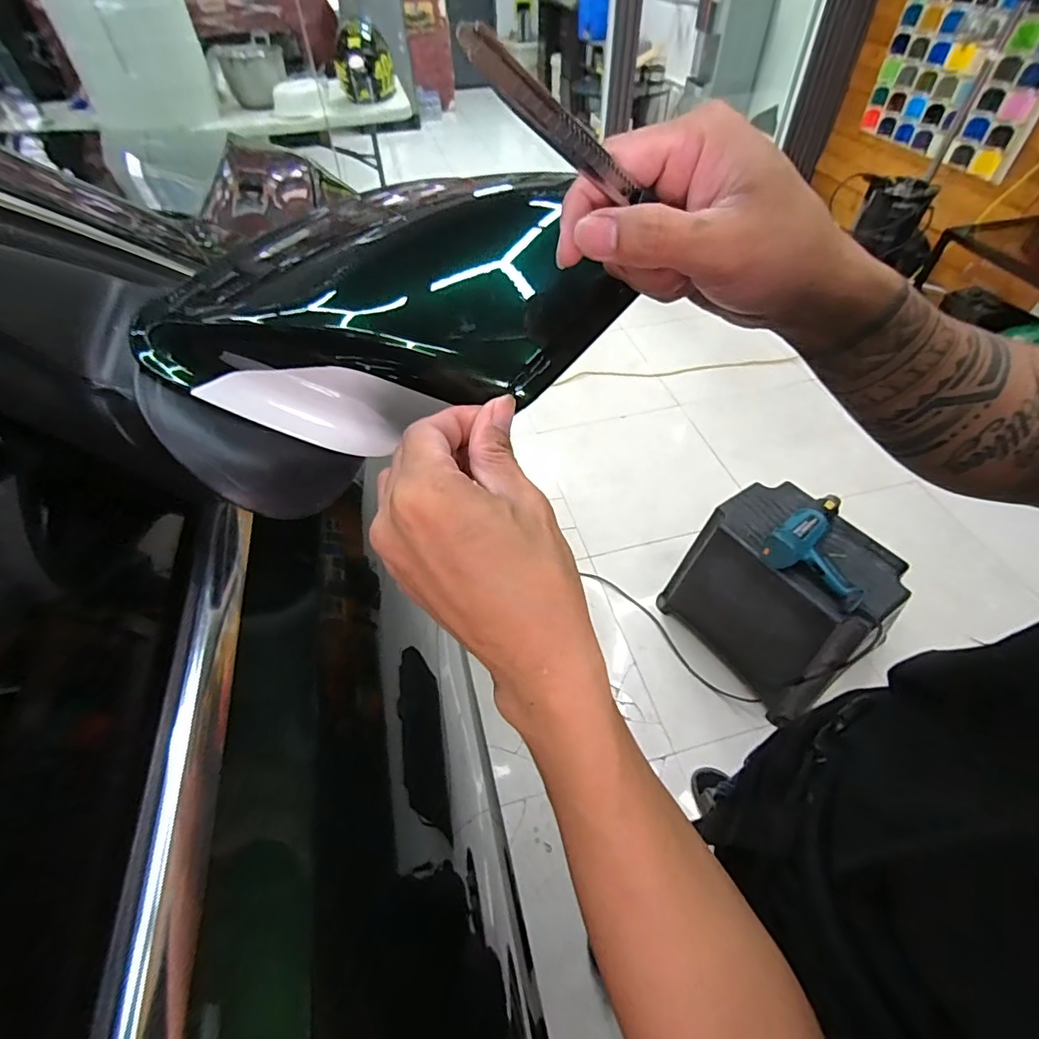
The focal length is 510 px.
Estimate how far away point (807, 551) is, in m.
1.017
